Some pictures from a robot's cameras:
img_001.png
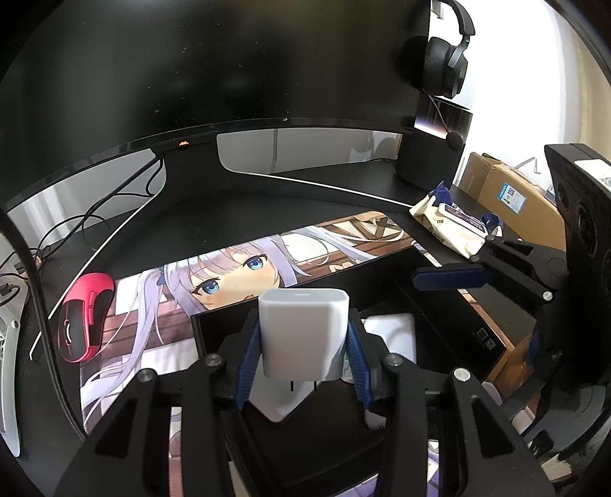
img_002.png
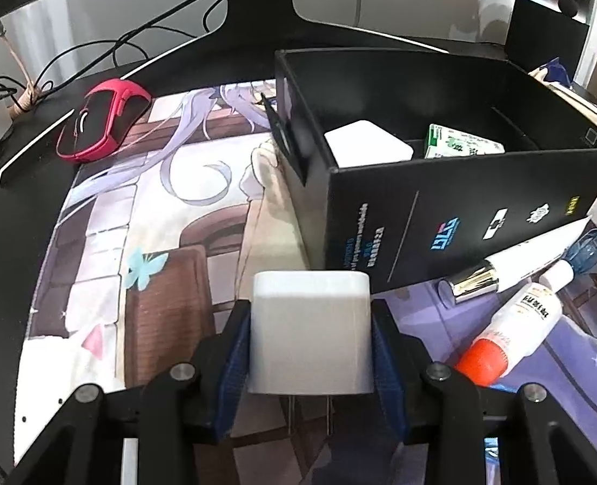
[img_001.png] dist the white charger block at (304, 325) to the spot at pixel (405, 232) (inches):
10.5
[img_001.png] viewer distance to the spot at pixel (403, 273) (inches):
7.6
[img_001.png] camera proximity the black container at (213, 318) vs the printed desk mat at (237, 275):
black container
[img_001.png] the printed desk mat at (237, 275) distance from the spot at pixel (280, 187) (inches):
7.2
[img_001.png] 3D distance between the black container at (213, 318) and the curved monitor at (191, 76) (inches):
7.5
